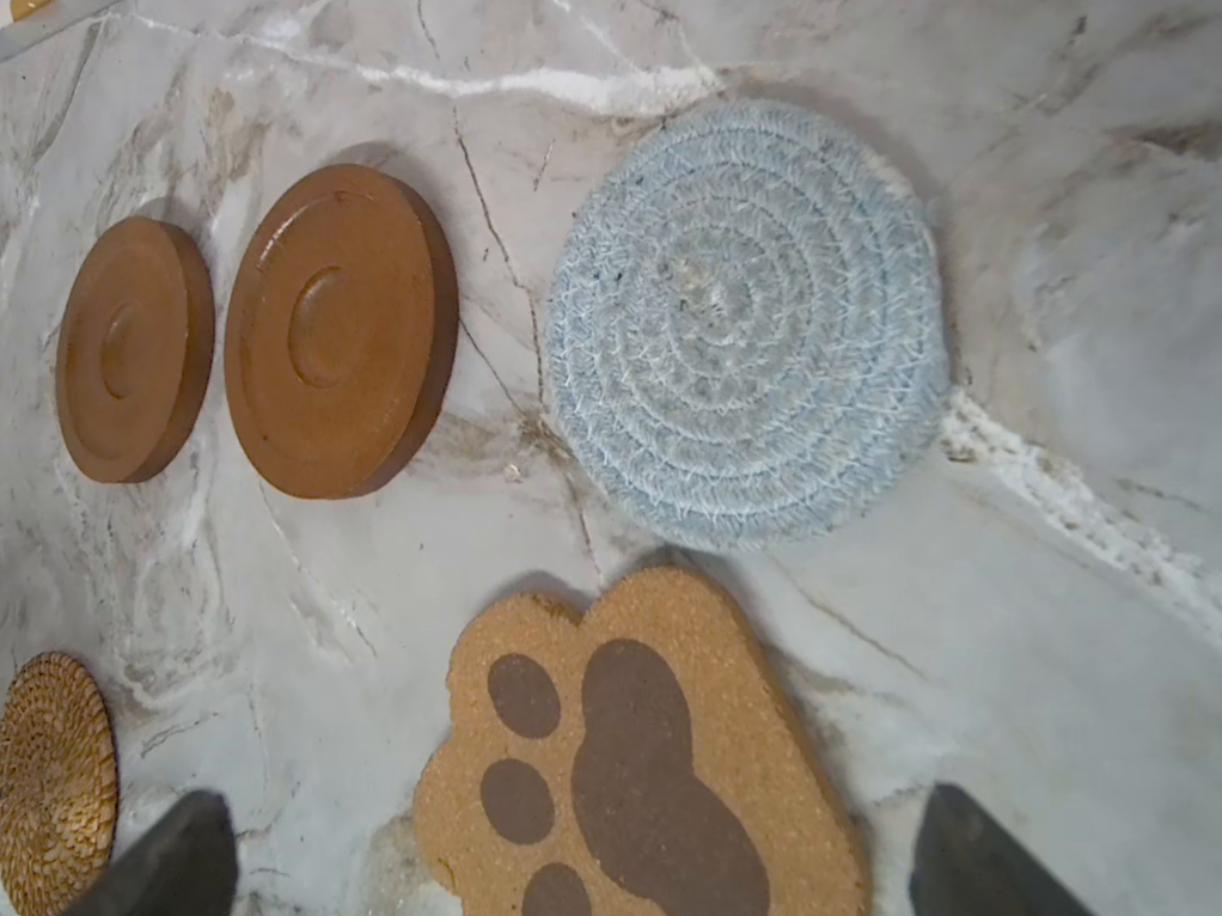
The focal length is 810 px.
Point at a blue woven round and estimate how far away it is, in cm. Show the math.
Position in the image: (746, 341)
Edge pixels: (720, 105), (766, 543)
Apparent span = sqrt((766 - 720)^2 + (543 - 105)^2) = 440 px
Actual span: about 10.3 cm
Depth = focal length * actual span / apparent span = 810 * 10.3 / 440 = 19.0 cm
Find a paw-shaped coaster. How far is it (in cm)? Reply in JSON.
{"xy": [634, 830], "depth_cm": 19.7}
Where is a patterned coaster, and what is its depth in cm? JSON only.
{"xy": [53, 745], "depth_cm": 35.2}
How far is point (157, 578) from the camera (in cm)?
33.2
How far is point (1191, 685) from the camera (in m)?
0.147
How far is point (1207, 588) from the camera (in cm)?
14.7
